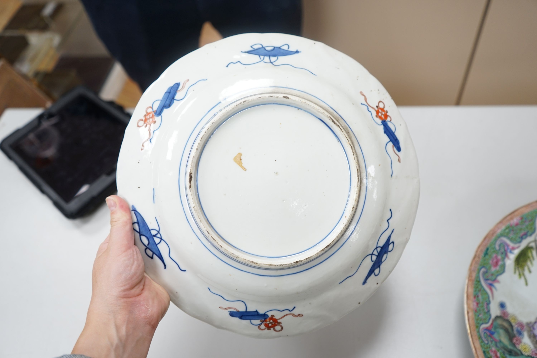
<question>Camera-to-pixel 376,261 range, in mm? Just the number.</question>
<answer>469</answer>
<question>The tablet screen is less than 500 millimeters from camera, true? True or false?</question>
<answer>false</answer>
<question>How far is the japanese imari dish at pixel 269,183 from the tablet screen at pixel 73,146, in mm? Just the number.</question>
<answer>477</answer>
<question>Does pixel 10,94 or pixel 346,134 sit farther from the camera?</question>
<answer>pixel 10,94</answer>
